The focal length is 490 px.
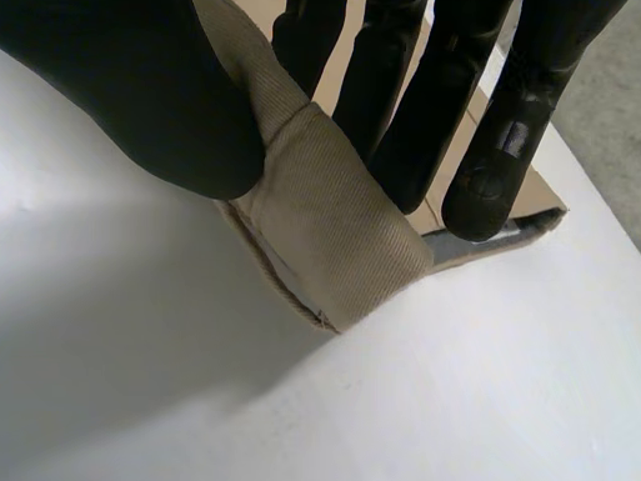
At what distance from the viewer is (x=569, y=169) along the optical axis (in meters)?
0.581

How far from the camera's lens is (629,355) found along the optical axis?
460 millimetres

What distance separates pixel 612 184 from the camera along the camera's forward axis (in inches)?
23.56

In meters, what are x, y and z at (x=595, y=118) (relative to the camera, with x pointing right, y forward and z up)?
(0.339, 0.596, 0.151)

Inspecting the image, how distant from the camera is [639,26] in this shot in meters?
0.548

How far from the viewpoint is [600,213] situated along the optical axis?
0.567m

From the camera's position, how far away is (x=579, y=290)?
1.506 feet

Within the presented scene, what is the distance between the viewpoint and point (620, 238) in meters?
0.564

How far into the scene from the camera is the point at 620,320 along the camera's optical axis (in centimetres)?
48.1

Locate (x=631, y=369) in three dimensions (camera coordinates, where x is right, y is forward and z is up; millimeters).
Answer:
(288, 452, -119)

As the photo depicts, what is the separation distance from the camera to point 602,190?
60.7 centimetres
